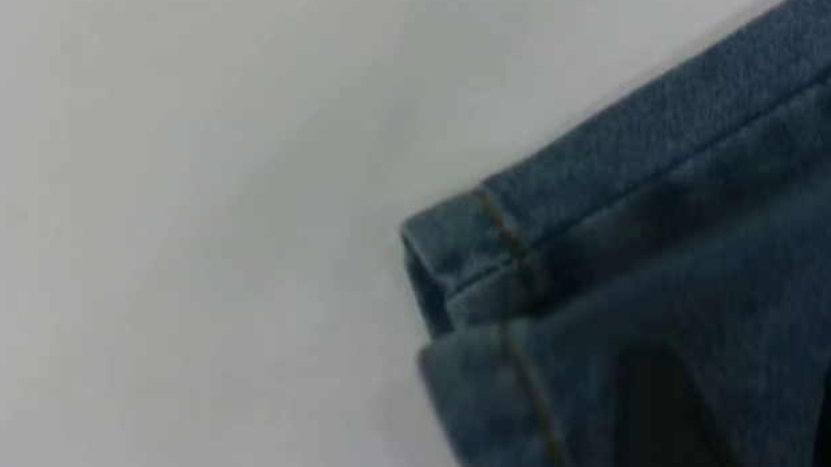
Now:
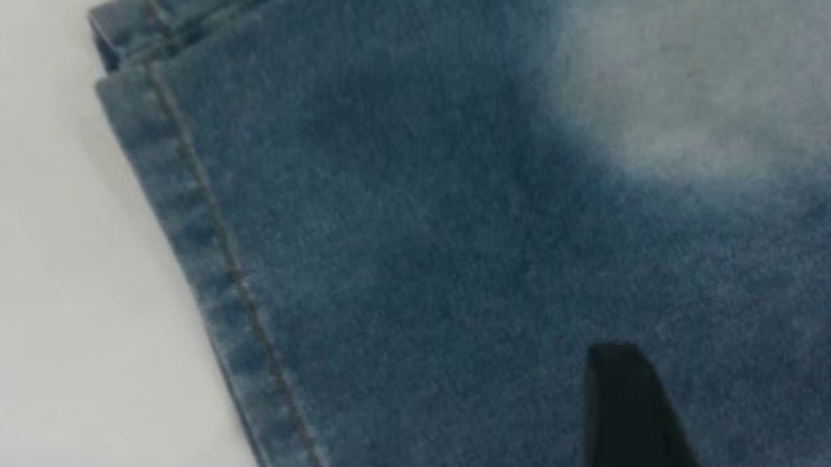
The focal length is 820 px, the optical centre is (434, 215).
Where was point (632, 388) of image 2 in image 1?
on the gripper
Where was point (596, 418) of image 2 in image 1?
on the gripper
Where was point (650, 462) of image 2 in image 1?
on the gripper
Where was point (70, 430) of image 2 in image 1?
out of view
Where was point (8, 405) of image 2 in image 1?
out of view
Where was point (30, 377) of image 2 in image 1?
out of view
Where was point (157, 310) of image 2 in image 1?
out of view
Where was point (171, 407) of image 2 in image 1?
out of view
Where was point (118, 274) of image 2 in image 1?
out of view
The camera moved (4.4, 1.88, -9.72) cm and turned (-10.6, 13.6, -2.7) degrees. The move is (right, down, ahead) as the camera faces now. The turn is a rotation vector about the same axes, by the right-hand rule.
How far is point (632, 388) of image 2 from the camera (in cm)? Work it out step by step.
In image 1: it moves with the camera, so can't triangulate
Depth by eye ~ 10.8 cm
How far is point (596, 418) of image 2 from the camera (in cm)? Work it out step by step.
In image 1: it moves with the camera, so can't triangulate
Depth by eye ~ 10.2 cm
